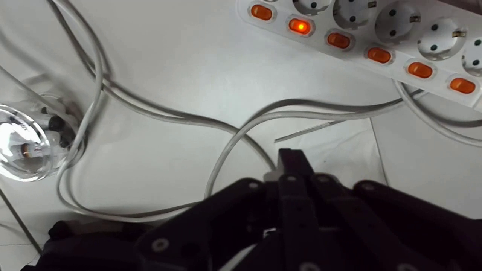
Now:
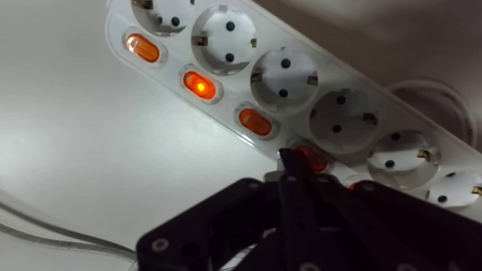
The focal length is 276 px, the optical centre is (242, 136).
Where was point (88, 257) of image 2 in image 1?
[195, 132]
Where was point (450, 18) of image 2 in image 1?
out of view
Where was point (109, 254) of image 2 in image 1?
[213, 126]
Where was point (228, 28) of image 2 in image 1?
out of view
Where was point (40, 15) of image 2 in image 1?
out of view
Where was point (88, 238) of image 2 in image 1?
[196, 116]
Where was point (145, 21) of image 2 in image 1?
out of view
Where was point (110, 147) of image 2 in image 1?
[216, 40]
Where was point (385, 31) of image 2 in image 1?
out of view
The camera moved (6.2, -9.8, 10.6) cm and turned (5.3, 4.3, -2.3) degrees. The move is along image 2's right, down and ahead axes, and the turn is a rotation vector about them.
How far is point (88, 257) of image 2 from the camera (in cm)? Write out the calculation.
Same point in image 1: (195, 132)
Lens distortion: small
With the camera's turn undone = (195, 132) rotated by (-5.3, -4.3, 2.3) degrees = (173, 155)
Shift in y = 155 - 257 = -102 px
Pixels from centre = 155 - 136 = 19 px
Depth = (focal length · move down - pixels from centre · move ahead) / shift = (276 · (-9.8) - 19 · 10.6) / (-102) = (-2704.8 - 201.4) / (-102) = -2906.2 / (-102) = 28.5 cm
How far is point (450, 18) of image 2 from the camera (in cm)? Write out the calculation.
Same point in image 1: out of view, so can't triangulate
Estimated depth ≈ 18.1 cm
